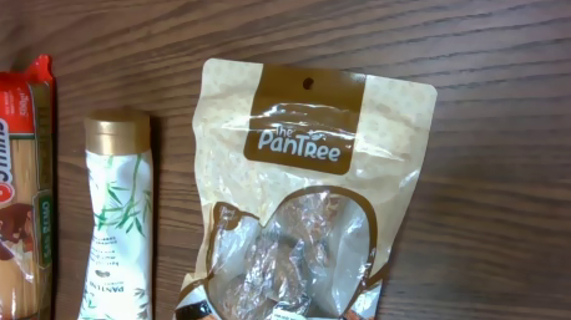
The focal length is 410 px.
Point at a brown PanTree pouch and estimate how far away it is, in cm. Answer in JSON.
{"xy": [312, 133], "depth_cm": 26.0}
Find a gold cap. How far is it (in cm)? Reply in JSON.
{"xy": [116, 127], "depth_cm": 29.2}
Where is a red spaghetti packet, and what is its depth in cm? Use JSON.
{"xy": [3, 100], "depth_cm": 32.7}
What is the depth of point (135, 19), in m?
0.319
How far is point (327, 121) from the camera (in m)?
0.258
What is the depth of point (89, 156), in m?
0.301
